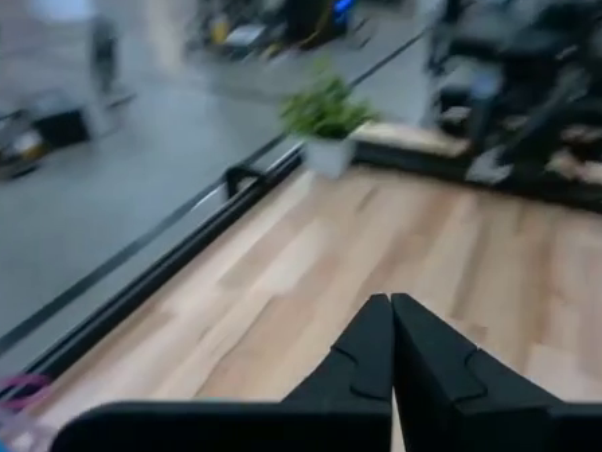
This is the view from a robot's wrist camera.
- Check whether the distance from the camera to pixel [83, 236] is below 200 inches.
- Yes.
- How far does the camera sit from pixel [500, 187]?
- I'd say 649 millimetres.
